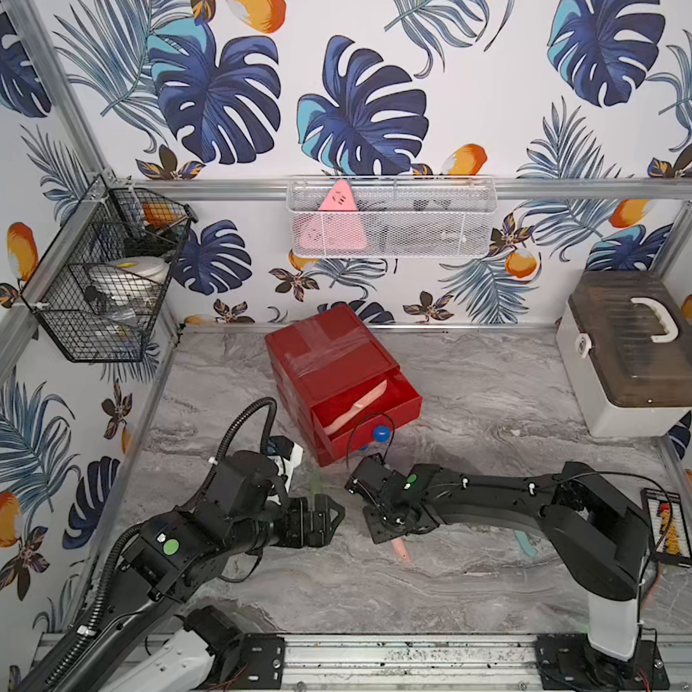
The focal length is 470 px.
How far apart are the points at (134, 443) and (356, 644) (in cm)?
66.2
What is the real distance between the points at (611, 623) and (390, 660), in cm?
35.9
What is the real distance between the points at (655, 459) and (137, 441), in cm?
114.0
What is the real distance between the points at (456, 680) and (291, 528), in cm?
39.0
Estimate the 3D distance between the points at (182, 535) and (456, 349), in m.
0.85
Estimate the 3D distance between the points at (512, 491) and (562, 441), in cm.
54.0
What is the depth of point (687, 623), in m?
0.80
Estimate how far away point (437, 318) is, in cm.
126.5
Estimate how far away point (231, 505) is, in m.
0.52
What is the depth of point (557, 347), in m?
1.19
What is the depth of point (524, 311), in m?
1.25
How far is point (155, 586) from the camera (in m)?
0.46
